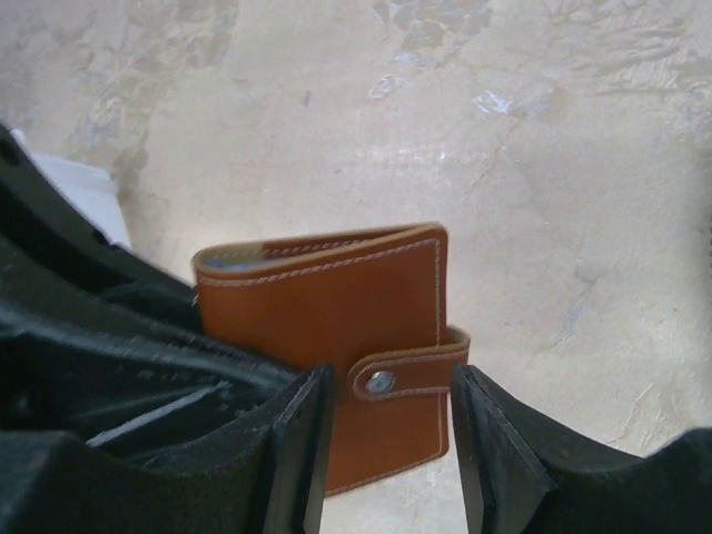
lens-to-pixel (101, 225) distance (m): 0.417
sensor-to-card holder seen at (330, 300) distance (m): 0.143
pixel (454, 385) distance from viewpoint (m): 0.144
